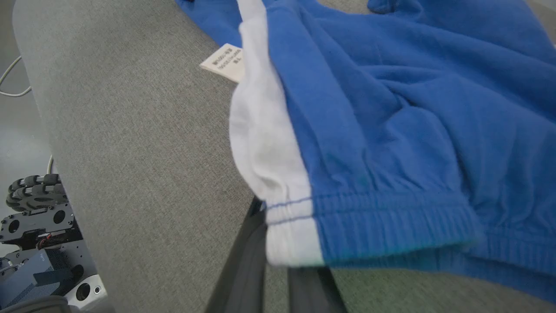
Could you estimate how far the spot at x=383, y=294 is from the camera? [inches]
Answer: around 4.4 inches
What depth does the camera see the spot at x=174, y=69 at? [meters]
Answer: around 0.181 meters
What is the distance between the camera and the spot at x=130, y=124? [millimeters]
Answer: around 176 millimeters
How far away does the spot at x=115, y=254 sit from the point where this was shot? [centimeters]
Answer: around 15.6 centimeters
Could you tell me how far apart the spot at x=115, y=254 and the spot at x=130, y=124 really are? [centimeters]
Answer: around 10.2 centimeters
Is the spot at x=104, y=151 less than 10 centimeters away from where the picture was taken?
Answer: no
